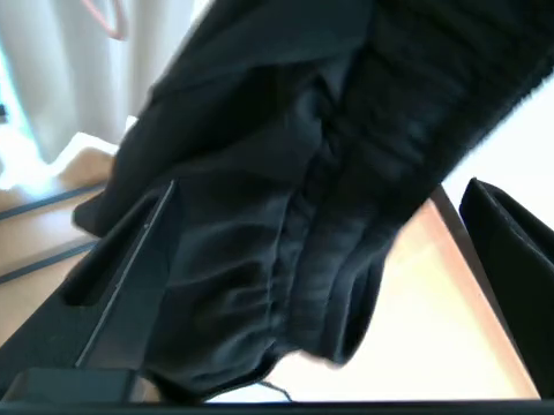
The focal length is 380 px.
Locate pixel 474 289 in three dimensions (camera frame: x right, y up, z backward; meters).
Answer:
(0.833, -0.347, -1.542)

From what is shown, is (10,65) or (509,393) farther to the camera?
(509,393)

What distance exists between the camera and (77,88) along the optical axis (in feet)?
3.102

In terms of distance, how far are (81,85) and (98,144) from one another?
29.6cm

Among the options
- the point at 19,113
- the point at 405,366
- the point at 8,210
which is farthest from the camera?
the point at 405,366

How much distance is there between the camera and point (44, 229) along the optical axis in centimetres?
108.0

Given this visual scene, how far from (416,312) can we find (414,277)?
138 mm

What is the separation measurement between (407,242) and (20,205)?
52.01 inches

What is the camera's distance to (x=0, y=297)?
0.995 metres

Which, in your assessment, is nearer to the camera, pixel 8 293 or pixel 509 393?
pixel 8 293

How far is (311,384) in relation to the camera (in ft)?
3.891

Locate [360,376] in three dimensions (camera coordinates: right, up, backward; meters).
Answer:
(0.281, -0.565, -1.248)

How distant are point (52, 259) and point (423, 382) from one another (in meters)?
1.255

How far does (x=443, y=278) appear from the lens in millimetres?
1514

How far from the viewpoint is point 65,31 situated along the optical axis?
2.549 ft

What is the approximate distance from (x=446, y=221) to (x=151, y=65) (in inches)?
51.43

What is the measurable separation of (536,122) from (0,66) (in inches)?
58.79

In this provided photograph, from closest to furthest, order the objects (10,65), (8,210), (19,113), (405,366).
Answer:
(10,65) < (19,113) < (8,210) < (405,366)

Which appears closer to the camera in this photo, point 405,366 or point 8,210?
point 8,210

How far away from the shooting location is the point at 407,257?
4.883 ft

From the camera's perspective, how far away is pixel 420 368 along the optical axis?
52.55 inches

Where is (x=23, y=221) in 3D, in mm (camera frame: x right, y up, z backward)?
(-688, -39, -1069)

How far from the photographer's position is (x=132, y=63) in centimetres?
97.7
